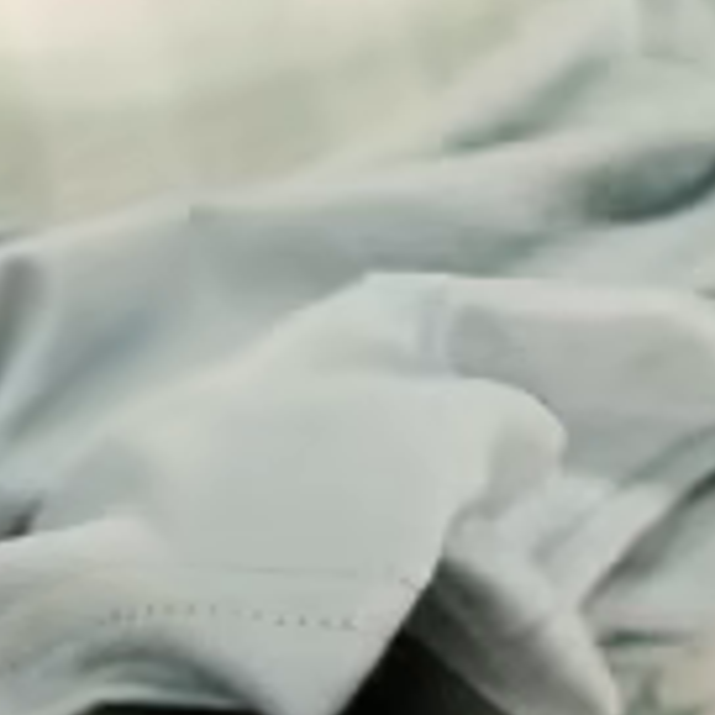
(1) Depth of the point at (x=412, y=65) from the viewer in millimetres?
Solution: 344 mm
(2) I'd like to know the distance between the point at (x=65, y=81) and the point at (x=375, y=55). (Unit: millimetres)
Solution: 87 mm
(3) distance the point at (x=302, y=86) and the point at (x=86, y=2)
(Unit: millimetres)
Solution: 59 mm
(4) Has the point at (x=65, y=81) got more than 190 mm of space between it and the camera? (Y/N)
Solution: Y
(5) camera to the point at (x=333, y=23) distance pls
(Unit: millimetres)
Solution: 334 mm
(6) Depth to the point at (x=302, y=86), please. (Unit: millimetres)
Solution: 326 mm
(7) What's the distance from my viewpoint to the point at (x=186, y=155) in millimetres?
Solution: 307 mm
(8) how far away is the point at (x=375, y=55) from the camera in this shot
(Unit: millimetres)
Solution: 339 mm
